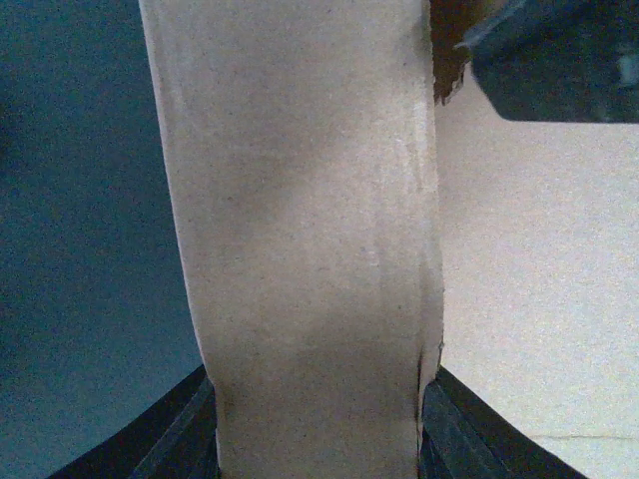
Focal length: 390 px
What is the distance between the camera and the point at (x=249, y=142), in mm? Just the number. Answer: 68
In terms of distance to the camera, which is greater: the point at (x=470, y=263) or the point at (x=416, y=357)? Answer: point at (x=470, y=263)
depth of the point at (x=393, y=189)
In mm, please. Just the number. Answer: 70
